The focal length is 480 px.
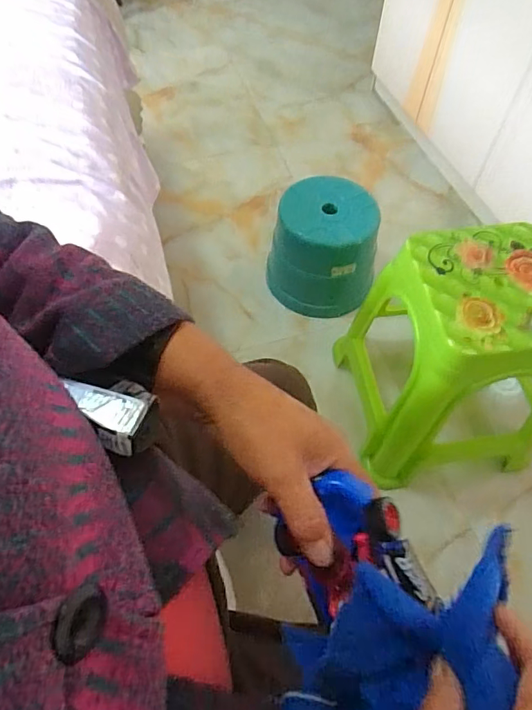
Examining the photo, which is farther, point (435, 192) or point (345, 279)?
point (435, 192)

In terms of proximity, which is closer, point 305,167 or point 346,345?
point 346,345

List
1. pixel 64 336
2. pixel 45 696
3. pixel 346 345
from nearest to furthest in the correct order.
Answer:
pixel 45 696 → pixel 64 336 → pixel 346 345

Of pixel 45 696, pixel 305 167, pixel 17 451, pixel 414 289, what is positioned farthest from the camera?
pixel 305 167

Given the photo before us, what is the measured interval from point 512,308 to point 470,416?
0.445 metres

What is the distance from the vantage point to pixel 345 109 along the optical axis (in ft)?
5.709

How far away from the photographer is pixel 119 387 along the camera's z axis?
0.963 ft

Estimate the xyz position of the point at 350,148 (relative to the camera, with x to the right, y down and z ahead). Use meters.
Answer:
(0.303, -0.750, 1.641)

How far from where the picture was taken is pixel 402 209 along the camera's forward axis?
1.549m

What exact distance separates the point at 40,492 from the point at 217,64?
211.8 cm

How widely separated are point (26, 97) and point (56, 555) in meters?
0.943

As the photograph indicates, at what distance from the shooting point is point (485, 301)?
77.7 centimetres

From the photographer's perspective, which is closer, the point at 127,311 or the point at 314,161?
the point at 127,311

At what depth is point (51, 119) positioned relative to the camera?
81.5 cm

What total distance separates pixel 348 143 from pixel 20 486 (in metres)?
1.746

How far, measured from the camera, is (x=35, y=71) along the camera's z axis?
2.947 ft

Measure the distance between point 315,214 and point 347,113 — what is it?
85.5 cm

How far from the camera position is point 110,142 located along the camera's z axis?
2.768 feet

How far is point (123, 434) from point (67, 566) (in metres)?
0.096

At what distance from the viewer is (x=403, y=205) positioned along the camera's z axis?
1.560 m

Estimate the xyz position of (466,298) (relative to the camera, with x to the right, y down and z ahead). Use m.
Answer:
(0.327, -0.100, 0.775)

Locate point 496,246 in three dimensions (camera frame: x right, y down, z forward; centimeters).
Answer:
(40.8, -20.0, 83.0)

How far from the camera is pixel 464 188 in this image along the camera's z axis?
1535 mm
